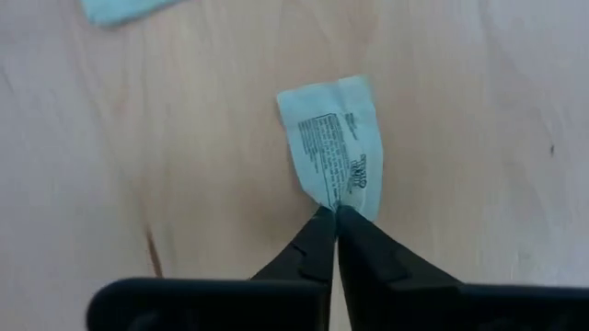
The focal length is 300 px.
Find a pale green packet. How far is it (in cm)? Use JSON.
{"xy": [328, 113], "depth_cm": 11.0}
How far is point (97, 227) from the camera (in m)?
0.107
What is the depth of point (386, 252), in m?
0.069
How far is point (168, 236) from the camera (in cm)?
11.1
